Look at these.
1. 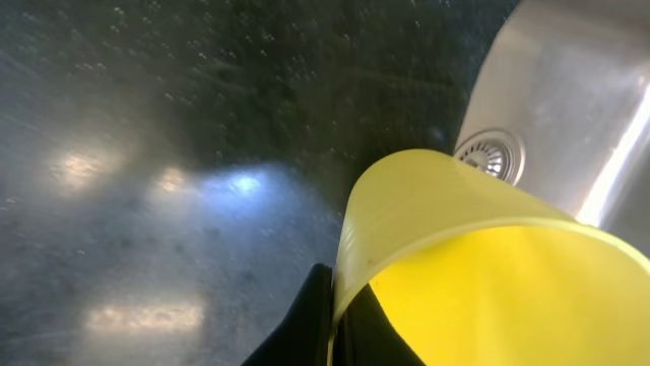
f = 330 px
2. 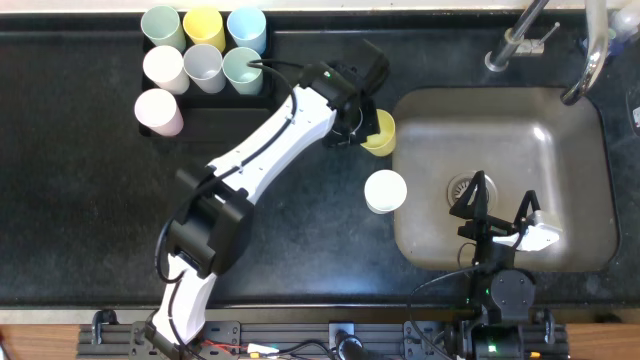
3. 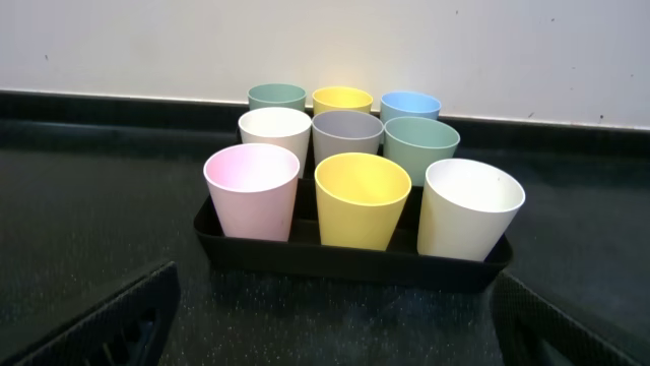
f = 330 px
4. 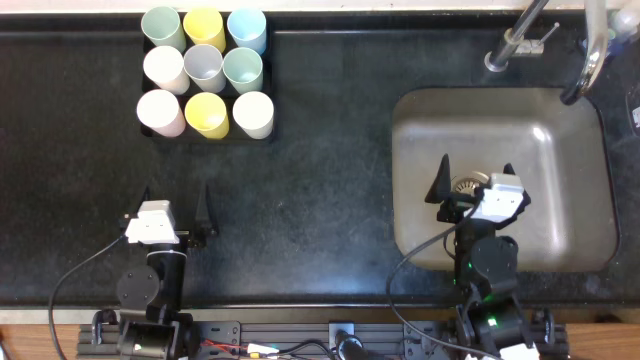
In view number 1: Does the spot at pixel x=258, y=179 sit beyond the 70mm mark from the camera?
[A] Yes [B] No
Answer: [A]
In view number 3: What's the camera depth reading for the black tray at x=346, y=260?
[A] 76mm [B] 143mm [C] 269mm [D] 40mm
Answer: [C]
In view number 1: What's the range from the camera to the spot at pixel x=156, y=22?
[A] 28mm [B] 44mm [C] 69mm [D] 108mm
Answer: [D]
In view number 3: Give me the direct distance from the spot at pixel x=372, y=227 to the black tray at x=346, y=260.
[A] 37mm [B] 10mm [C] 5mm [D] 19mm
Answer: [A]
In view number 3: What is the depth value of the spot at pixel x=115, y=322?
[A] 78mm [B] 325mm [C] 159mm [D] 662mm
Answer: [A]
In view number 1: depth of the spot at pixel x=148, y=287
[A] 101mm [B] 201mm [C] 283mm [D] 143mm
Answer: [D]
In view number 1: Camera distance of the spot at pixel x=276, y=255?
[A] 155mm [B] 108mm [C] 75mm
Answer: [A]
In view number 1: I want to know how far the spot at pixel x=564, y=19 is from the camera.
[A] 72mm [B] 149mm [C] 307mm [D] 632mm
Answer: [B]
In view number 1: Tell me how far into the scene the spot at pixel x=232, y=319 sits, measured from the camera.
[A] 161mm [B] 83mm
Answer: [A]
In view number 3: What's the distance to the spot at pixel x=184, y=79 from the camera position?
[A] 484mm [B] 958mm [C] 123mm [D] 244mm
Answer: [A]
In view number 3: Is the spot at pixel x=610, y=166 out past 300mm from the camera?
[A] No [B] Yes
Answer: [B]
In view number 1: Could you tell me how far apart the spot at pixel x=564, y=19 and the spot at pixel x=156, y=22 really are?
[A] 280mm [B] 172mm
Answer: [B]
